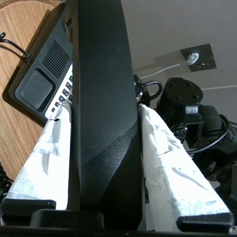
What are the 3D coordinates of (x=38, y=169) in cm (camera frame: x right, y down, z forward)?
(-2.8, 1.8, 7.1)

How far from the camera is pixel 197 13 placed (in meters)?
0.598

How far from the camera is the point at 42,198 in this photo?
2.50 inches

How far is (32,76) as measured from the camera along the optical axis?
32.6 cm

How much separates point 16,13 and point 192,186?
39.1 centimetres

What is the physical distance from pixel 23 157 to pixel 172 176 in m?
0.334

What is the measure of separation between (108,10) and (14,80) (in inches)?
9.44

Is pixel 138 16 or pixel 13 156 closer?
pixel 13 156

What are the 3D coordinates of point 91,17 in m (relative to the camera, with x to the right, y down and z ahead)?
(-0.016, -0.061, 0.129)

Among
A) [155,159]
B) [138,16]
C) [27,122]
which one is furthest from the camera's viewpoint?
[138,16]

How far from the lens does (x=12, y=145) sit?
331 mm

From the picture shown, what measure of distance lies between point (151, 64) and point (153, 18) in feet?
0.855

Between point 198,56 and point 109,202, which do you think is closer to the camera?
point 109,202

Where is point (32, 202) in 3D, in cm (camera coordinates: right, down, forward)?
(-2.6, 2.6, 6.2)

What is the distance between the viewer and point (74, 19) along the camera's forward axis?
132 mm

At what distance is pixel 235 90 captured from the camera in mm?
906

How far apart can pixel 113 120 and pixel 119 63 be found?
35 mm

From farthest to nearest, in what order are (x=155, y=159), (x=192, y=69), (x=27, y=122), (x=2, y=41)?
(x=192, y=69) → (x=27, y=122) → (x=2, y=41) → (x=155, y=159)

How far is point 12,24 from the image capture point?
33.6 centimetres

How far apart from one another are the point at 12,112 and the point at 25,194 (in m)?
0.304

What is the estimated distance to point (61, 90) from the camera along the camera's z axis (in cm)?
38.1

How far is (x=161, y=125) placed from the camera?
100mm

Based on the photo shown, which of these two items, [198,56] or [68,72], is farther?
[198,56]
